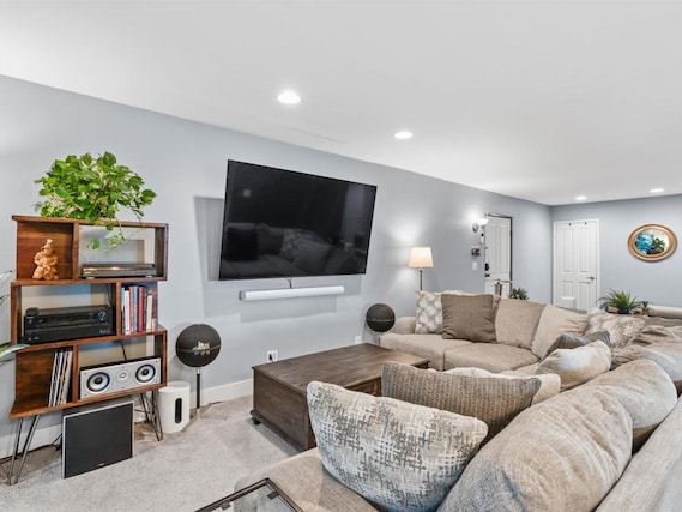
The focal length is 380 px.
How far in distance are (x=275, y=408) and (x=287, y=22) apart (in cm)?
226

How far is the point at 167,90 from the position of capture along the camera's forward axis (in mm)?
2481

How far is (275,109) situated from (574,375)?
2.48 metres

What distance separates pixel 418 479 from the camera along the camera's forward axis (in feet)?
3.09

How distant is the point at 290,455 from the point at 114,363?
1249mm

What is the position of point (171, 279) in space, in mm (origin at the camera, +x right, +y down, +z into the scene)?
(-1335, 190, 2952)

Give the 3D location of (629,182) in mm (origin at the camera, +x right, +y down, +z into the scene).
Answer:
(3999, -1012, 5228)

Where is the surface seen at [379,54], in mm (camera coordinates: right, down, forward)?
(207, -1087, 2027)

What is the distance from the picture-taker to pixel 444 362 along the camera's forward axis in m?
3.21

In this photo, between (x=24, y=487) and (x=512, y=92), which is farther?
(x=512, y=92)

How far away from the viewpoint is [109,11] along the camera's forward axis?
169 centimetres

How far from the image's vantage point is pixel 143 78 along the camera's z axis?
232 cm

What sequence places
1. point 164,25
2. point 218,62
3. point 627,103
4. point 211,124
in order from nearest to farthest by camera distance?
1. point 164,25
2. point 218,62
3. point 627,103
4. point 211,124

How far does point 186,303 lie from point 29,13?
200 centimetres

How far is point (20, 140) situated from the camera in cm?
236

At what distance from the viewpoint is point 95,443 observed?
2.17 metres

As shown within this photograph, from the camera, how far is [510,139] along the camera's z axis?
3421 millimetres

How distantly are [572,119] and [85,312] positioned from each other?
12.0 ft

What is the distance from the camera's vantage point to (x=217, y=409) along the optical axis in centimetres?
300

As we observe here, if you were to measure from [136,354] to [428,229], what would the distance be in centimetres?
369

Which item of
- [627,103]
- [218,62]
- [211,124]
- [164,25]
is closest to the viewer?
[164,25]

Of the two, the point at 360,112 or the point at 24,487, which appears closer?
the point at 24,487
